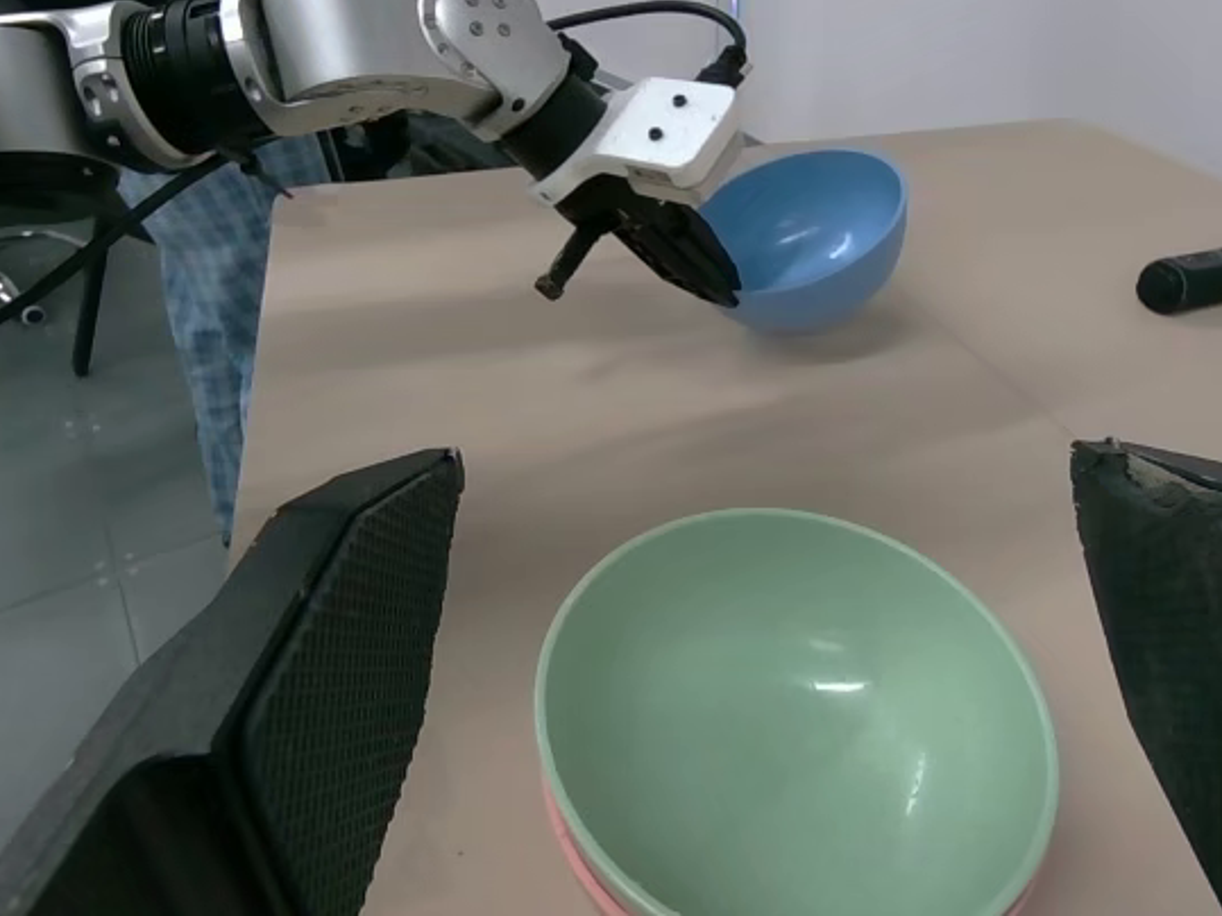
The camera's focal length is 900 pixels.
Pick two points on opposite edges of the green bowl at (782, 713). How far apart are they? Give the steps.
Actual span ≈ 13.3 cm
Edge pixels: (538, 713), (1046, 713)
Span in pixels = 1046 − 538 = 508 px
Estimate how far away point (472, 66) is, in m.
0.342
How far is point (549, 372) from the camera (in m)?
0.479
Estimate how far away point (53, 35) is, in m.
0.318
